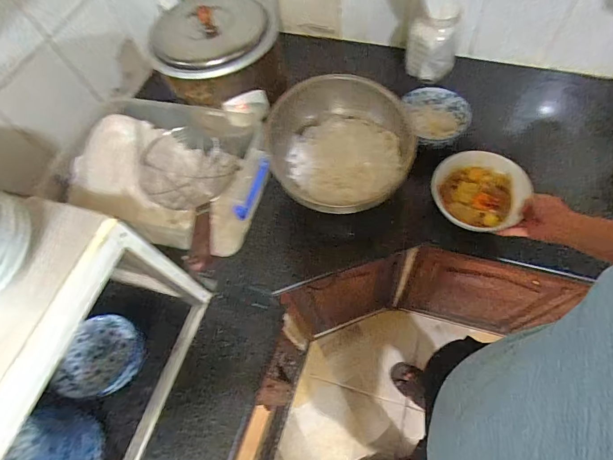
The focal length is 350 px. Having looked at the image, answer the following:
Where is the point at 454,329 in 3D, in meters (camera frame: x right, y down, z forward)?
(0.556, 0.372, 1.273)

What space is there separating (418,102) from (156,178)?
2.162 feet

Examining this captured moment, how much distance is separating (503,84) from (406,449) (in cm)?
120.3

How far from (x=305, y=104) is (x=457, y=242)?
47.3 cm

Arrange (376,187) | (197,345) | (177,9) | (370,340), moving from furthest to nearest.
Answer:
(370,340), (177,9), (197,345), (376,187)

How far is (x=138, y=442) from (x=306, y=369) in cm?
63.1

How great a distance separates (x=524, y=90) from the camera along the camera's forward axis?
993mm

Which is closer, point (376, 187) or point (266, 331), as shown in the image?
point (376, 187)

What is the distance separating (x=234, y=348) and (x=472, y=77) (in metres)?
1.018

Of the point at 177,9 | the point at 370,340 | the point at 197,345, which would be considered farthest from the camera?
the point at 370,340

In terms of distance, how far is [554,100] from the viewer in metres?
0.978

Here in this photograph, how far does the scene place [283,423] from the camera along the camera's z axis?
1.245 meters

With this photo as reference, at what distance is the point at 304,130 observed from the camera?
0.868 metres

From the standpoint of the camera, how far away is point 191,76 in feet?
2.615

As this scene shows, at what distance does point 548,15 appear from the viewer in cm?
84.7

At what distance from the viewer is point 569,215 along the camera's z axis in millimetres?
616

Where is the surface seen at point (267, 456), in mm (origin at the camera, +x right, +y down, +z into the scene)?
(-125, 765, 1216)

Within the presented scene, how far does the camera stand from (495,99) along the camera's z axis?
1028mm

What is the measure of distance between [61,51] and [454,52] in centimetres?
99.2

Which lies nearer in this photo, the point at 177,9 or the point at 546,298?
the point at 546,298

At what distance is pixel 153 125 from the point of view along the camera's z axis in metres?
0.915

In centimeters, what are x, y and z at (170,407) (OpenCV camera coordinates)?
(-29.1, 38.6, 80.5)

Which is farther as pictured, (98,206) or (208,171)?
(208,171)
